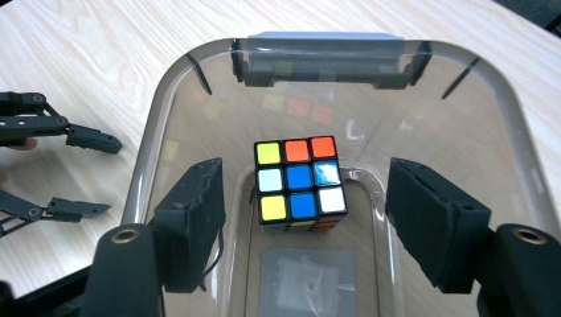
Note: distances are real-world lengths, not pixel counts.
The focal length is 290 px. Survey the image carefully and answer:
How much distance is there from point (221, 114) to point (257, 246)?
0.112m

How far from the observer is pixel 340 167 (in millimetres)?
248

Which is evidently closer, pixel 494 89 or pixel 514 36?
pixel 494 89

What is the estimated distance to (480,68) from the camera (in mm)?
131

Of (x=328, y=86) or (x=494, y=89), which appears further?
(x=328, y=86)

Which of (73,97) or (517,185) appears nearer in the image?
(517,185)

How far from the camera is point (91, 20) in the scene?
32.9 cm

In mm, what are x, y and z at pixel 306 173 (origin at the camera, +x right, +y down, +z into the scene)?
(17, 10, 185)

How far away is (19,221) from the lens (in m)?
0.207

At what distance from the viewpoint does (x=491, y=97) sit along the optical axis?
12.8 cm

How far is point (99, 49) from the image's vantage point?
31.3cm

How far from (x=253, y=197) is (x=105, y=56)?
0.229 meters

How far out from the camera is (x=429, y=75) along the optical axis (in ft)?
0.476

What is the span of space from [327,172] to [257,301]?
0.373 ft

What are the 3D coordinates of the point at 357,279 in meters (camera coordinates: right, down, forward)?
(0.059, 0.091, 0.216)

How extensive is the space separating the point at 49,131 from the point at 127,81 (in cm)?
9.4

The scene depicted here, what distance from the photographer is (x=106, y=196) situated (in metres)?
0.252
